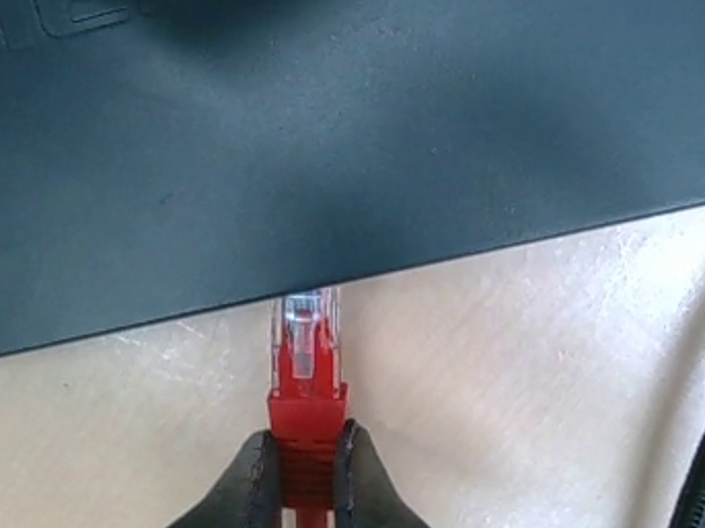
Q1. how far away is the spot at [9, 259] from the camera in this shot
Report lengths in millimeters. Reply in plain English.
A1. In camera coordinates, the spot at [9, 259] has a depth of 122 millimetres.

Q2. dist the spot at [387, 124] to the spot at [116, 257]? Report lengths in millimeters. Reply in plain English.
A2. Between the spot at [387, 124] and the spot at [116, 257], the distance is 44 millimetres.

Q3. What depth would a depth sensor at the camera report for the spot at [116, 257]? Report lengths in millimeters. Reply in plain English.
A3. The estimated depth of the spot at [116, 257] from the camera is 121 millimetres.

